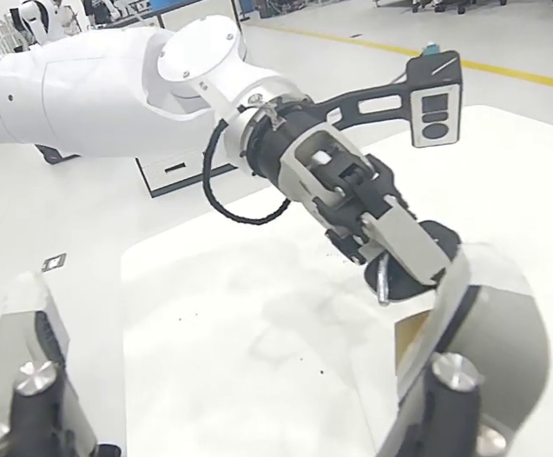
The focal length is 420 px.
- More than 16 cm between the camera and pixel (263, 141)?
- yes
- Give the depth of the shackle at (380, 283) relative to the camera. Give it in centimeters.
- Its depth is about 26.9 cm.
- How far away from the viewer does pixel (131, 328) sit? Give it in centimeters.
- The camera is 44.9 cm from pixel (131, 328).
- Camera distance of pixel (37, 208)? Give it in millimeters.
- That's 2749 mm.
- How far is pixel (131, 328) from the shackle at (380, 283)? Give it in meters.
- Around 0.301 m.
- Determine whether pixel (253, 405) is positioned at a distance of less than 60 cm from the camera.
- yes
